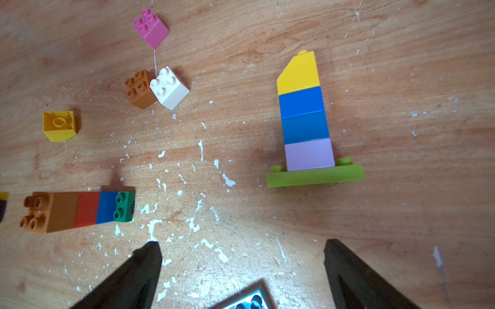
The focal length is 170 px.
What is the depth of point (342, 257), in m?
0.083
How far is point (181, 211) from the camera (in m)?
0.185
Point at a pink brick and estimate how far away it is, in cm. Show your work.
Pixel: (150, 27)
Edge pixels: (141, 37), (159, 19)
Apparent size = sqrt((159 - 141)**2 + (37 - 19)**2) = 25 px
Real size ~ 3.2 cm
Distance = focal length * real size / apparent size = 170 * 3.2 / 25 = 21.8 cm
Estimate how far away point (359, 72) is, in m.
0.156
